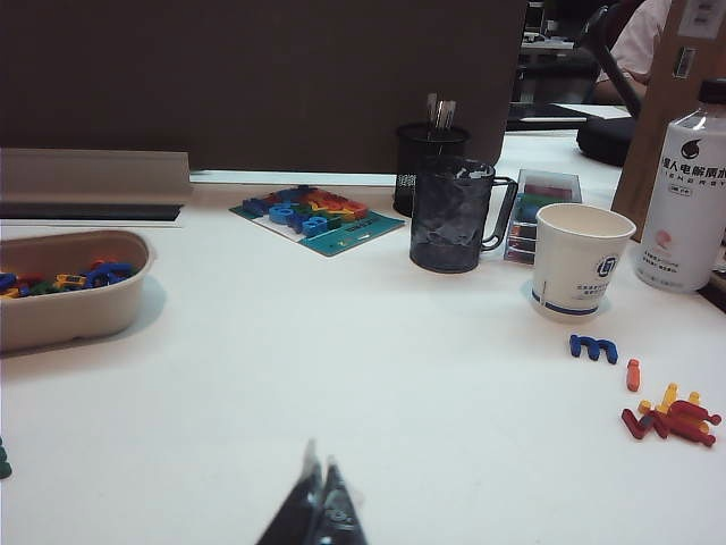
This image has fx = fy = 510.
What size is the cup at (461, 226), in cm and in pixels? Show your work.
Real span ≈ 11.8 cm
Edges: (456, 271), (469, 160)
Apparent span = √((469 - 456)² + (271 - 160)²) = 112 px
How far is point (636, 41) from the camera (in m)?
1.589
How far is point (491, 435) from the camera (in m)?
0.322
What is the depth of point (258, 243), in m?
0.550
